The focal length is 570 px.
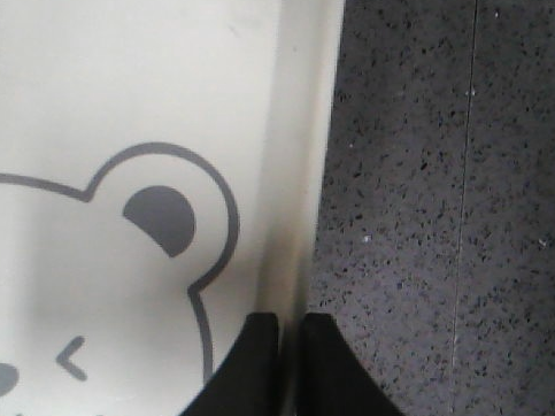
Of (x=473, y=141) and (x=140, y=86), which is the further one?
(x=473, y=141)

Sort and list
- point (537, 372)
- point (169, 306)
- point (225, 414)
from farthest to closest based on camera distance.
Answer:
1. point (537, 372)
2. point (169, 306)
3. point (225, 414)

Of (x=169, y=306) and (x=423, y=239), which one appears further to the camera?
(x=423, y=239)

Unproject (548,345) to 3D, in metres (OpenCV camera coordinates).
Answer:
(0.124, 0.063, 0.259)

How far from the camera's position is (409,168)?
0.889ft

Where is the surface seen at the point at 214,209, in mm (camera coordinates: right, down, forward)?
(-15, 0, 133)

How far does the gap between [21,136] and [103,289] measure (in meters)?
0.040

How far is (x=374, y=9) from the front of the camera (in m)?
0.281

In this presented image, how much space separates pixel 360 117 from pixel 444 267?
0.082 metres

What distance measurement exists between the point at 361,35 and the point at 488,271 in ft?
0.424

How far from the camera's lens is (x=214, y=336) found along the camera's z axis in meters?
0.132

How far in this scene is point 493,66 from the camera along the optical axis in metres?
0.275

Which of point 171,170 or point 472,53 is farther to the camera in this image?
point 472,53

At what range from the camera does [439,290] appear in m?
0.264

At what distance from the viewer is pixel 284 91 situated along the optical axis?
13.6cm

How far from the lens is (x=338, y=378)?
0.089 meters

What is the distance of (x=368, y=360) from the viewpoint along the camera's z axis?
26.2 centimetres

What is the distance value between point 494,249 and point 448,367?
58 millimetres

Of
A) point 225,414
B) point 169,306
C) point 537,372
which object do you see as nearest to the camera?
point 225,414

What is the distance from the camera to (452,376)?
0.259 m

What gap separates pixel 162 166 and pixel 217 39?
3.3 cm

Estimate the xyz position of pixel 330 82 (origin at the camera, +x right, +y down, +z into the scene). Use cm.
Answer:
(1.3, -3.0, 13.7)
